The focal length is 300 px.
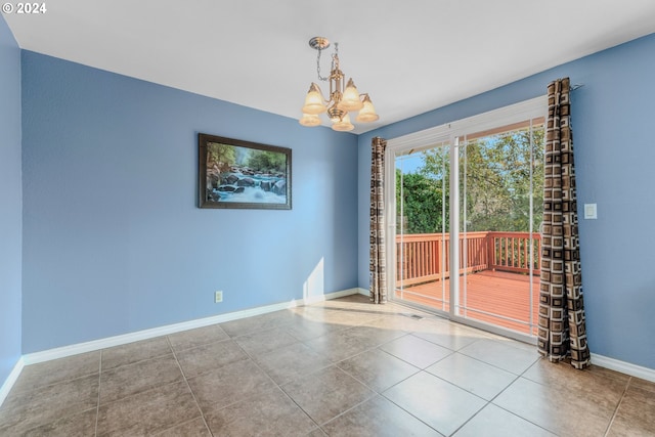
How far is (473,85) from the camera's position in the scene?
295 centimetres

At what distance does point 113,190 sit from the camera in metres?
2.70

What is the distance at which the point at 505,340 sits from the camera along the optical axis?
2832mm

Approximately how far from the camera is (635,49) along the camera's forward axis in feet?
7.20

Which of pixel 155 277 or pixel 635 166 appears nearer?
pixel 635 166

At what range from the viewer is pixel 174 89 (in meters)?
3.02

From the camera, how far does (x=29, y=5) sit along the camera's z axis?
1882mm

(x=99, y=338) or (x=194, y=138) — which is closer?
(x=99, y=338)

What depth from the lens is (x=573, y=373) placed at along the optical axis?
2.24 metres

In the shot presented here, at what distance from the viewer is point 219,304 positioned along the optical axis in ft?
10.9

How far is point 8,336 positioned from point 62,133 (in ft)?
5.18

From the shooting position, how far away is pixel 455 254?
3.38 m

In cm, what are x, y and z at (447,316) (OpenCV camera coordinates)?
(139, 114, 346)

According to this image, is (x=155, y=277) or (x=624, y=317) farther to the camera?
(x=155, y=277)

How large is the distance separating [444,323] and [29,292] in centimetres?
381

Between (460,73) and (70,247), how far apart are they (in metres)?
3.72

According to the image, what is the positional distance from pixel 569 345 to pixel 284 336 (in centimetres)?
244

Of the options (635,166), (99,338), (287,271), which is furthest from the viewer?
(287,271)

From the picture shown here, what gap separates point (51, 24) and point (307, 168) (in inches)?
104

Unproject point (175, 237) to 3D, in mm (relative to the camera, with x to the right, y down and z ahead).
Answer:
(-1538, 197, 3025)

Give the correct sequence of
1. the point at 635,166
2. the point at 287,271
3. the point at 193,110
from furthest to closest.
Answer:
1. the point at 287,271
2. the point at 193,110
3. the point at 635,166

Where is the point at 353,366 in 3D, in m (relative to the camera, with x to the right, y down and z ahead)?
(0.20, 1.16, 2.34)

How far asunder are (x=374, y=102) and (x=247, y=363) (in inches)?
114
